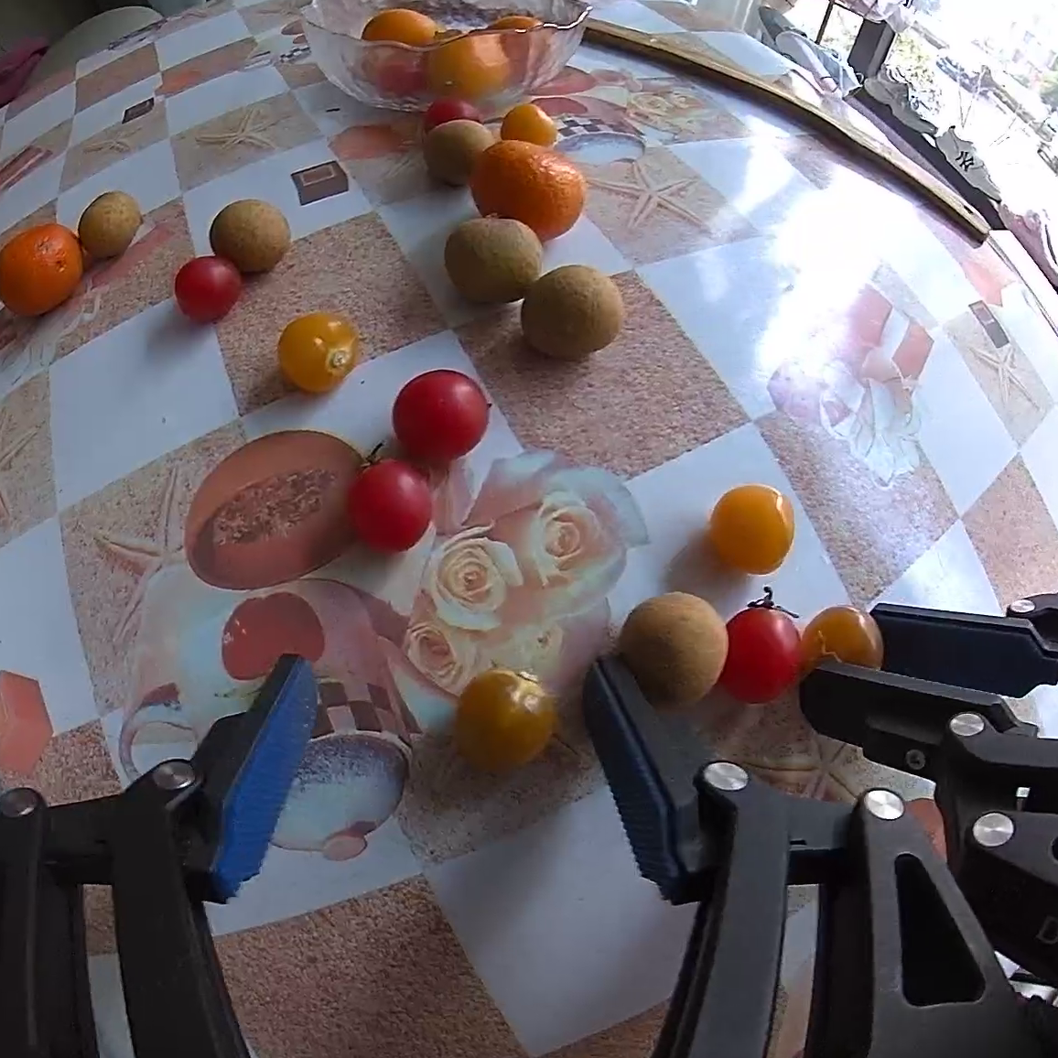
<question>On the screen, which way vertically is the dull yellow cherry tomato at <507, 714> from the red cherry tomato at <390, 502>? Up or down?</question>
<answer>Down.</answer>
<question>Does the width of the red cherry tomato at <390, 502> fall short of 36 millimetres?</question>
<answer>Yep.</answer>
